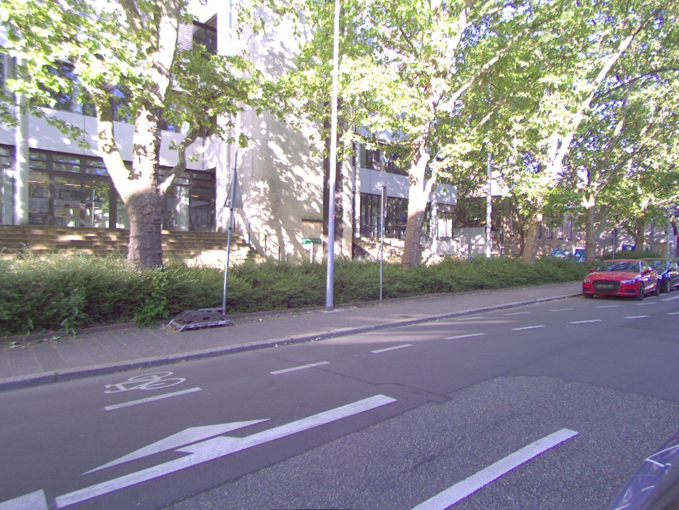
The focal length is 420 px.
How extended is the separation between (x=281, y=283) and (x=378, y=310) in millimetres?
2513

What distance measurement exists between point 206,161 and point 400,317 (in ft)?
50.8

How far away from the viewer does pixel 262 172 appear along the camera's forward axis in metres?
18.9

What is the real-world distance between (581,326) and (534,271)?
33.9ft

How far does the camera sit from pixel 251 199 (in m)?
18.9

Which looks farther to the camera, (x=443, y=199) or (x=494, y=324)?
(x=443, y=199)

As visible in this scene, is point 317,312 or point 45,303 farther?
point 317,312

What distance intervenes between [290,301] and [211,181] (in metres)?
14.2

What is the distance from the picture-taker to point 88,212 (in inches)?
846

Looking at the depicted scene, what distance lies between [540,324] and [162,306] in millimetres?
7878

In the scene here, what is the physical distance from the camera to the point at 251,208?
18888mm

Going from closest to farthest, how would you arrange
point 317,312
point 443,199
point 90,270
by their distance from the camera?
point 90,270 → point 317,312 → point 443,199

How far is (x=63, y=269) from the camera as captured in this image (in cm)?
699

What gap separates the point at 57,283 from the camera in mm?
6825

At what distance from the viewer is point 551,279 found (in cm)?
1998

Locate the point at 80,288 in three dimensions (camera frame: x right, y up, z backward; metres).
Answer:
(-4.26, -0.53, -6.75)

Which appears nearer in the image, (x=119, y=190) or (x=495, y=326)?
(x=119, y=190)

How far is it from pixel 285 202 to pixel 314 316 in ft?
35.5

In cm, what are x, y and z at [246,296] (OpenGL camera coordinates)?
(-208, -87, -932)

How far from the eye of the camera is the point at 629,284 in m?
15.0

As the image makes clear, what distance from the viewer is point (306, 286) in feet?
35.0

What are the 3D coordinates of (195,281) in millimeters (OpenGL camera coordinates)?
(-3130, -561, -9010)

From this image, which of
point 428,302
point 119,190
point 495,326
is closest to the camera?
point 119,190
